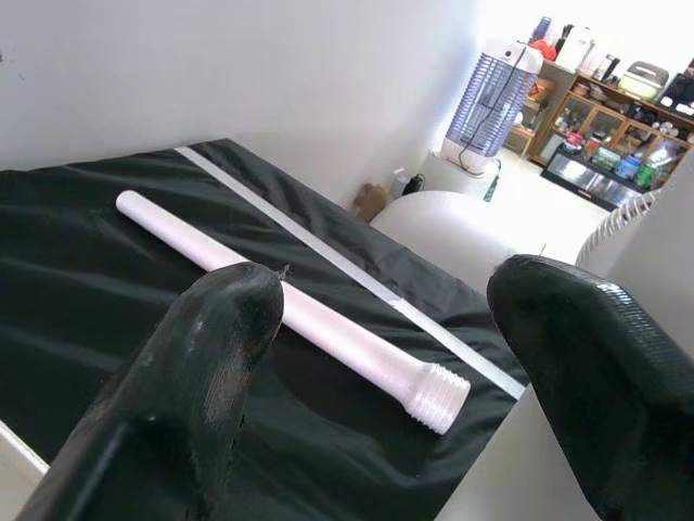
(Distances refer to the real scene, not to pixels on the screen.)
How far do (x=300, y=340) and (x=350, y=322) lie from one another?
0.050m

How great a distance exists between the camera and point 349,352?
39.8cm

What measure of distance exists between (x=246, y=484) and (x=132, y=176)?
1.284 ft

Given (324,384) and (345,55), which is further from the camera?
(345,55)

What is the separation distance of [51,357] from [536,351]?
340 millimetres

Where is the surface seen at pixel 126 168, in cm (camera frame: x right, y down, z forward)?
(-27.8, -10.8, 52.9)

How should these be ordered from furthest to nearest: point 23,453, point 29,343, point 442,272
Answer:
point 442,272
point 29,343
point 23,453

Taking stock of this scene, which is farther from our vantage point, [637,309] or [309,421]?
[309,421]

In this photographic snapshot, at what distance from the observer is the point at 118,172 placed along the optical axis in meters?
0.517

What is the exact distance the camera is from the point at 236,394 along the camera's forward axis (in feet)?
0.248

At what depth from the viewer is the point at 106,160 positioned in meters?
0.526

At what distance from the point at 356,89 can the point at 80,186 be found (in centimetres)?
56.7

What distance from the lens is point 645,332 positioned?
63mm

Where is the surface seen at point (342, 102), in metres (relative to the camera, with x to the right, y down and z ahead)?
(-0.026, -0.306, 0.867)

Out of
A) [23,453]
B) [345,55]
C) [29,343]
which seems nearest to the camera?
[23,453]

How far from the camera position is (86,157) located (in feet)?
1.660

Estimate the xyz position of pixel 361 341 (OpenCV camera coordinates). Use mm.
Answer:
(6, 76, 399)

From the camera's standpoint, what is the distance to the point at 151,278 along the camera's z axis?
405 millimetres

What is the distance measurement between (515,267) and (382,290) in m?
0.421

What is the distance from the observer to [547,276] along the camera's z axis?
3.22 inches

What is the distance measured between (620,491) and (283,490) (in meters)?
0.279

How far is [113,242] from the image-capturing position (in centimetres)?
42.3
